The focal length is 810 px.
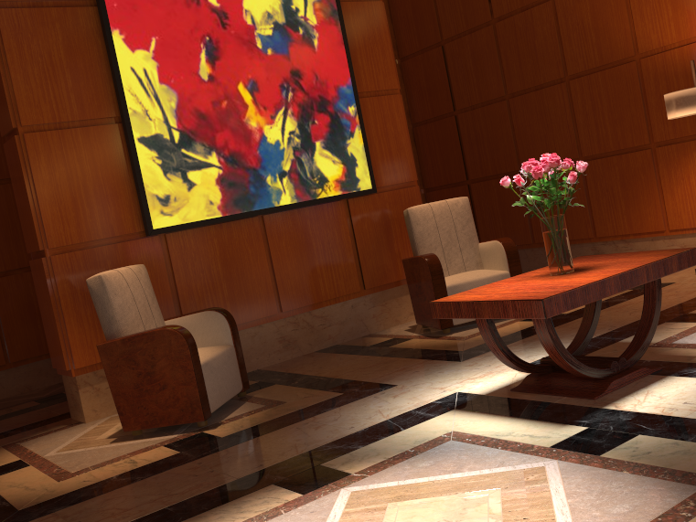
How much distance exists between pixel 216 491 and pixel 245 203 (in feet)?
9.61

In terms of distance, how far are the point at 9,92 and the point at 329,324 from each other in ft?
9.39

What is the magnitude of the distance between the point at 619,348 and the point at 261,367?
2695 mm

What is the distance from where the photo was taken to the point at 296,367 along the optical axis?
19.1 feet

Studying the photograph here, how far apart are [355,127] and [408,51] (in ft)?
11.3

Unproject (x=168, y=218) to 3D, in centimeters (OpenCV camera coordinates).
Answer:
(-125, -30, 563)

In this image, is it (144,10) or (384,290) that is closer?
(144,10)

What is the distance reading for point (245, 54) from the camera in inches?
238

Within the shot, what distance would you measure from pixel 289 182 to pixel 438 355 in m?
1.84

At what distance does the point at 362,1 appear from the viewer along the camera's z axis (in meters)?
6.80

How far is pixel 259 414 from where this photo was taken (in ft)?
15.2

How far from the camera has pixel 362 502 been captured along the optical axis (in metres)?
2.95

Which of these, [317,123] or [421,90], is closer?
[317,123]

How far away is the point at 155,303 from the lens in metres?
5.10

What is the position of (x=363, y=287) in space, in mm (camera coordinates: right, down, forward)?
(127, 217, 6636)

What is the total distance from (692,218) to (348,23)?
3.44 meters

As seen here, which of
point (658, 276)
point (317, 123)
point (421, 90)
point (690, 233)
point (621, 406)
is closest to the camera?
point (621, 406)

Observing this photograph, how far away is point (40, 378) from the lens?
7.28 metres

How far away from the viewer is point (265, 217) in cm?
614

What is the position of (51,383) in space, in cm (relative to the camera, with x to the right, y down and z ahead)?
(-268, 111, 733)

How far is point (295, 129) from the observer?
626 centimetres

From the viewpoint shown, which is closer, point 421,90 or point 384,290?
point 384,290

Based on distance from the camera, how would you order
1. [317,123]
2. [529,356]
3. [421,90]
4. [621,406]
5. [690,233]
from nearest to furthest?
1. [621,406]
2. [529,356]
3. [317,123]
4. [690,233]
5. [421,90]
